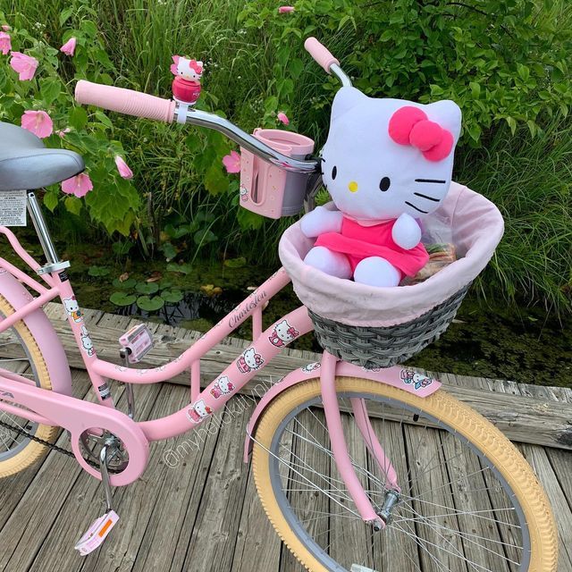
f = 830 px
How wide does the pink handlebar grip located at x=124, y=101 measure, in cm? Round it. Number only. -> 3
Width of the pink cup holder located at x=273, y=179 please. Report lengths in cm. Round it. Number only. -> 11
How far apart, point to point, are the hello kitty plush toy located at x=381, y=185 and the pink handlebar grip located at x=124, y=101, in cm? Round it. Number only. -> 38
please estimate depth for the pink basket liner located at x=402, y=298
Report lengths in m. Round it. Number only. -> 1.10
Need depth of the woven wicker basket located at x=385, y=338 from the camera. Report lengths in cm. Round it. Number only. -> 117
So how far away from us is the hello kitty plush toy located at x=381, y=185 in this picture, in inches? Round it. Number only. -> 46
